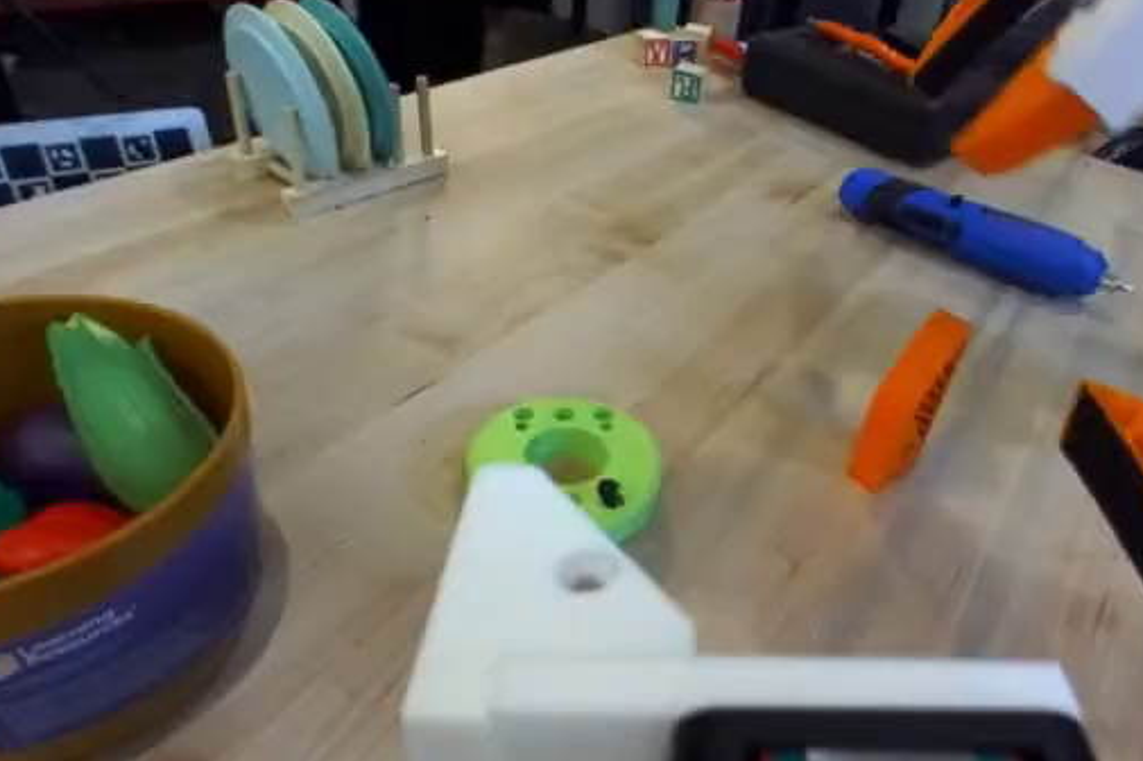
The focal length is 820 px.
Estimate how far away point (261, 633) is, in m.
0.31
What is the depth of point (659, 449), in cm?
41.9
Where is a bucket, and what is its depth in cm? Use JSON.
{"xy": [130, 608], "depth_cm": 22.9}
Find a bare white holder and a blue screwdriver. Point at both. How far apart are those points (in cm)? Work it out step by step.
Bare white holder: pixel (548, 608), depth ~ 10.4 cm
Blue screwdriver: pixel (967, 236), depth ~ 61.8 cm
Gap across the image ~ 25.9 cm
Depth gap = 61.8 - 10.4 = 51.4 cm
Distance = sqrt(gap across the image**2 + depth gap**2) = sqrt(25.9**2 + 51.4**2) = 57.6 cm
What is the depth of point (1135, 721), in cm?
33.0
